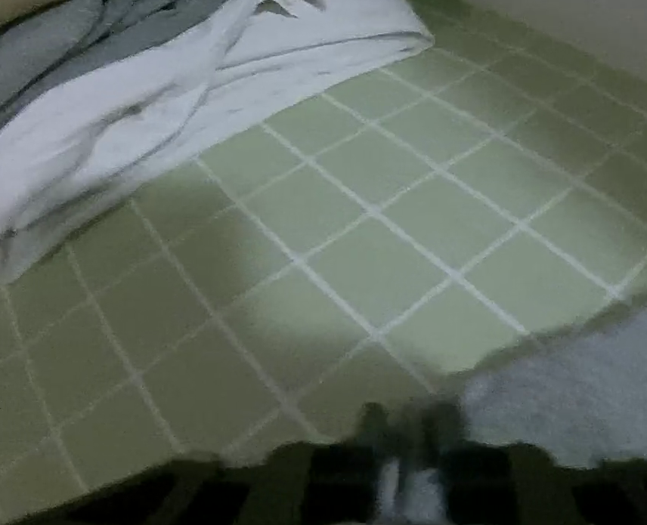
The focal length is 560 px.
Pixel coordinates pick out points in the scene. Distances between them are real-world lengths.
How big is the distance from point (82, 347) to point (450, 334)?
0.140 m

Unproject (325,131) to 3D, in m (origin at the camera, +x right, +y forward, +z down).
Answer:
(0.000, 0.268, -0.063)

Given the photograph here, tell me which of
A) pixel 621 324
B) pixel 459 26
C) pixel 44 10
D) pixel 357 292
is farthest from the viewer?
pixel 459 26

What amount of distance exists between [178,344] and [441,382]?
0.095 meters

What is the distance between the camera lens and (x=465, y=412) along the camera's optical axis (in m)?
0.158

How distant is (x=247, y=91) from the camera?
0.272m

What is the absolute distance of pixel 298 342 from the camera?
19.3 centimetres

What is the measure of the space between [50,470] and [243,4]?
0.208 meters

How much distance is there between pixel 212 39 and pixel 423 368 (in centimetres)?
17.2

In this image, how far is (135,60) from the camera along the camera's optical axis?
0.778ft

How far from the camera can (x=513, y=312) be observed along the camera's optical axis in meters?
0.187

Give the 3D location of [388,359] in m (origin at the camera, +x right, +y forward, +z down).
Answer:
(0.021, 0.183, 0.032)

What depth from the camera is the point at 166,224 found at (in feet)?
0.794

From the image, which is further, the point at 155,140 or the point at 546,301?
the point at 155,140

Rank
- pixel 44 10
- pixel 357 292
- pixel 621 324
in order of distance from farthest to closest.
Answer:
pixel 44 10
pixel 357 292
pixel 621 324

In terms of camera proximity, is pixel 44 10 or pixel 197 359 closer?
pixel 197 359

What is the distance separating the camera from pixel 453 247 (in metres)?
0.209

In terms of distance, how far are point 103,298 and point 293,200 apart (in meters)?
0.090

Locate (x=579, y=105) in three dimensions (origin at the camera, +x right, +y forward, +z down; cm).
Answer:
(12.6, 25.6, -8.1)

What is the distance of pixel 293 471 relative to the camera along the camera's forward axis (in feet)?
0.278

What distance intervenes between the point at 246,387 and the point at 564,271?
0.121 m

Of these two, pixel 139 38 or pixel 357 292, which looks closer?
pixel 357 292

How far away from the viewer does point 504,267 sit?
0.200 meters
